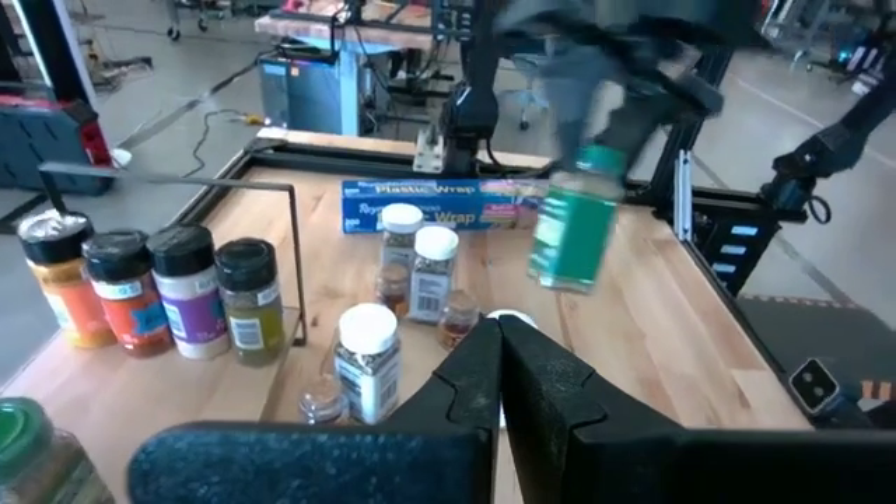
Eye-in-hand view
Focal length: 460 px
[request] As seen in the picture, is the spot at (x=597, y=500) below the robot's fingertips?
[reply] Yes
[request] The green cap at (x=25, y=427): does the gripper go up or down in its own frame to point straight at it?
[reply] Down
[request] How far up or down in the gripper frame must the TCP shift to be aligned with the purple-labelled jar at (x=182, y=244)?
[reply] Down: 0.051 m
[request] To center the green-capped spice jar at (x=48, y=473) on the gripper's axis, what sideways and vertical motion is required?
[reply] Left: 0.210 m / down: 0.122 m
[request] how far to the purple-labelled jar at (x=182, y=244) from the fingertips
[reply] About 0.310 m
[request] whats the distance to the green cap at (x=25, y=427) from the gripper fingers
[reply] About 0.246 m
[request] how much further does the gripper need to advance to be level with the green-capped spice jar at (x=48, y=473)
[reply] About 0.075 m
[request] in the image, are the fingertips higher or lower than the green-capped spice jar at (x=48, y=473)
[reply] Higher
